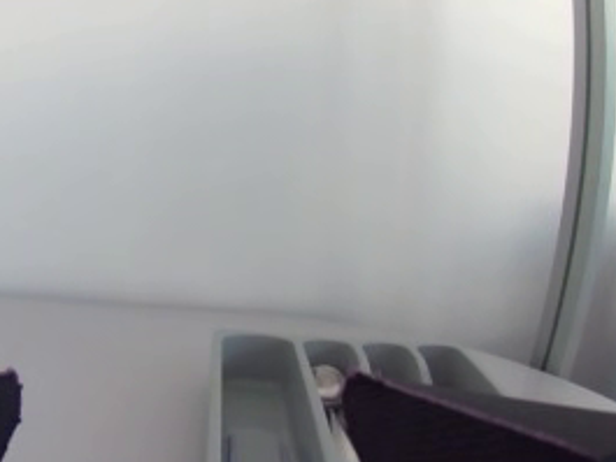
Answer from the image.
The camera depth at the spot at pixel (308, 96) is 0.795m.
From the look of it, the spot at pixel (103, 63) is 0.713m from the camera.
Relative to the camera, the spot at pixel (470, 66) sits at a depth of 0.852m.
As the crow flies, the spot at pixel (224, 221) to the spot at pixel (310, 217) is 0.134m.
The segment joining the spot at pixel (426, 270) and the spot at pixel (103, 63) has a length of 0.618m.
The straight-line distance between the spot at pixel (308, 96) and the spot at pixel (470, 66) is 0.299m.
The spot at pixel (310, 217) sits 0.828m from the camera.
The camera depth at the spot at pixel (426, 270) is 0.894m.
